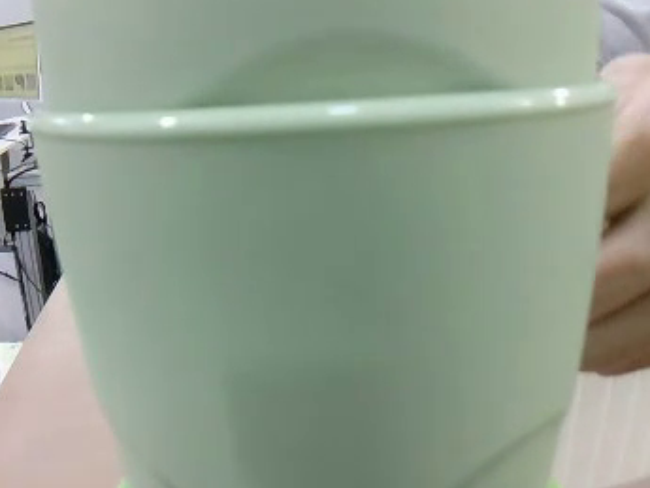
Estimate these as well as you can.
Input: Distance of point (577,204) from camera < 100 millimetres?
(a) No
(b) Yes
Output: b
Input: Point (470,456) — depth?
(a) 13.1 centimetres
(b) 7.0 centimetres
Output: b
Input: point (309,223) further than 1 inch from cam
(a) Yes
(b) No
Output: a
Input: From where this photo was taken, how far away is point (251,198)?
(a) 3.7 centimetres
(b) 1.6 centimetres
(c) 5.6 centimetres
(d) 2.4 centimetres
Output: c
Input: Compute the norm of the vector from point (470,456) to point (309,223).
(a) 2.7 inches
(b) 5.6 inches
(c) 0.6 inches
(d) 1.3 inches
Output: d
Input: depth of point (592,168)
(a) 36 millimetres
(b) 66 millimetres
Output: b
